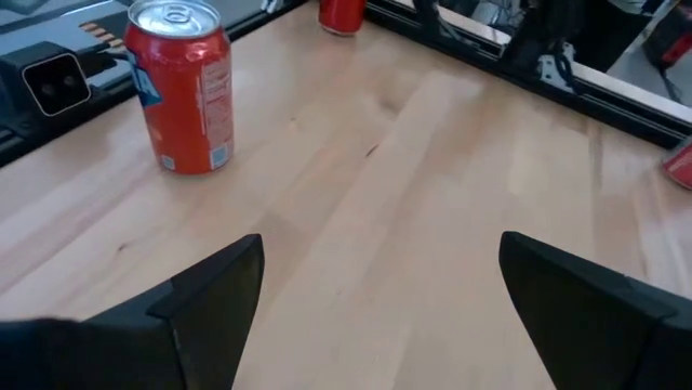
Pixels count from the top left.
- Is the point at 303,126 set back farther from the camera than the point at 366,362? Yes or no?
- Yes
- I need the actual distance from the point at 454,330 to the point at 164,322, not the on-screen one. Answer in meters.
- ~0.235 meters
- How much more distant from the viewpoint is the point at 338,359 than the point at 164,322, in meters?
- ~0.163 meters
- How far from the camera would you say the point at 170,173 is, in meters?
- ~0.288 meters
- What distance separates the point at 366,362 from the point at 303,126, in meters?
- ~0.232 meters
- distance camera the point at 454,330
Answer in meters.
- ~0.252 meters
